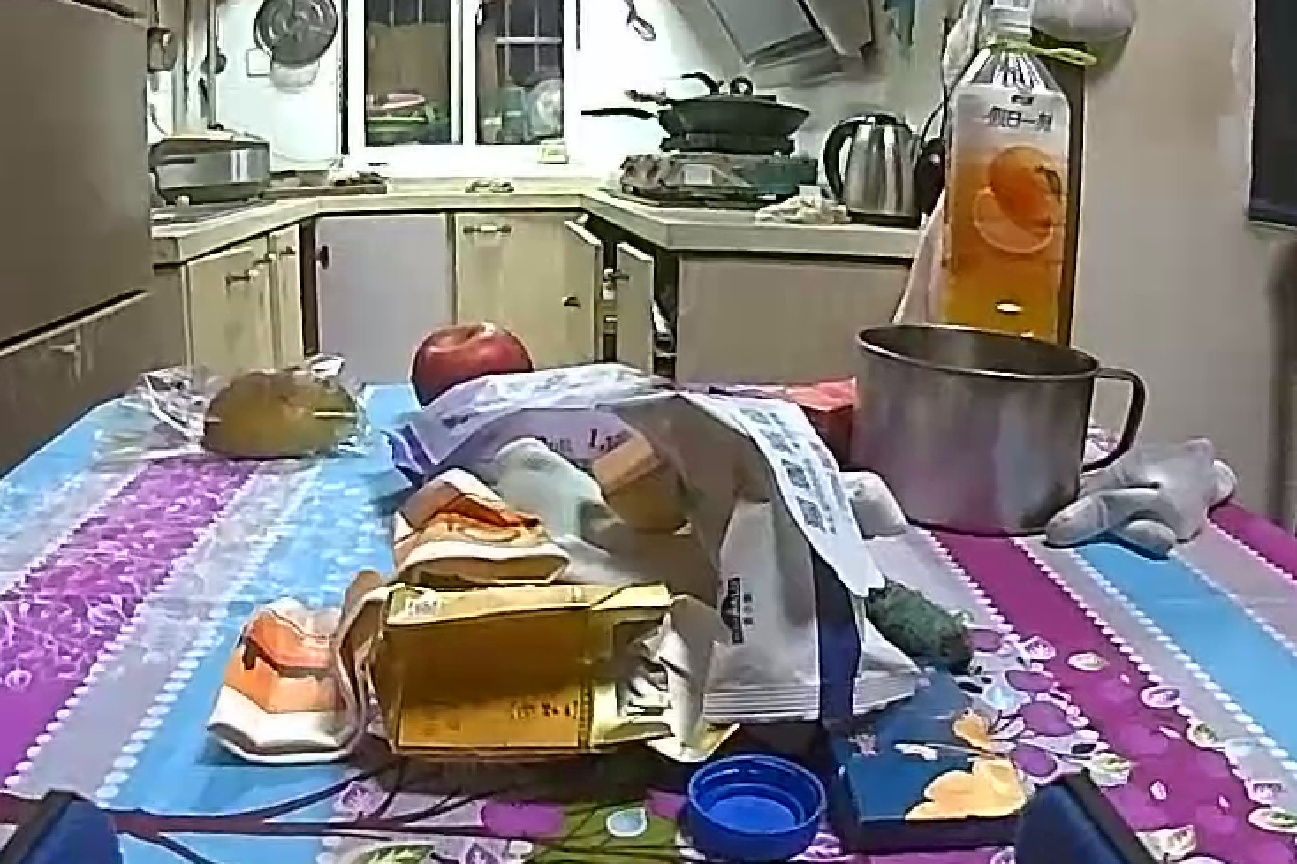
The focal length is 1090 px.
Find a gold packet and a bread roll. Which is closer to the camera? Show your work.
Gold packet: at (518, 691), depth ≈ 31.4 cm
Bread roll: at (280, 414), depth ≈ 65.7 cm
Comparison: 31.4 < 65.7
Closer: gold packet
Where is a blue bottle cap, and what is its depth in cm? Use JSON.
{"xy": [751, 806], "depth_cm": 29.7}
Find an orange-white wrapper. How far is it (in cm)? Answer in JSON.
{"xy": [280, 688], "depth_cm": 35.2}
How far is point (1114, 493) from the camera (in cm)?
53.2
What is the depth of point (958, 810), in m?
0.283
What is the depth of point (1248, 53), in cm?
143.9
